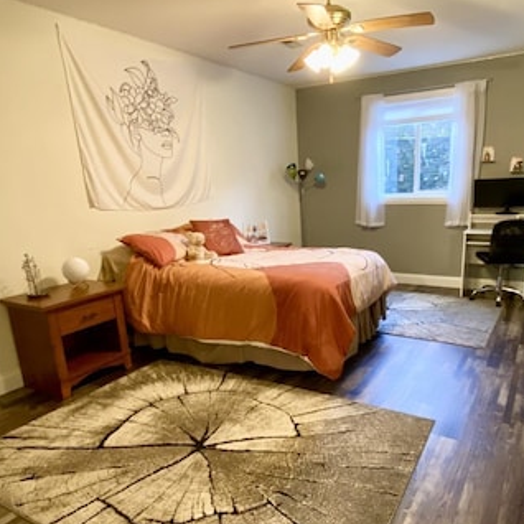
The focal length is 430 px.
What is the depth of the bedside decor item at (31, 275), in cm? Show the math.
Endpoints: (26, 253), (37, 297)
Actual size ≈ 29.2 cm
Apparent size = √((37 − 26)² + (297 − 253)²) = 45 px
Depth = focal length × actual size / apparent size = 430 × 29.2 / 45 = 279.0 cm
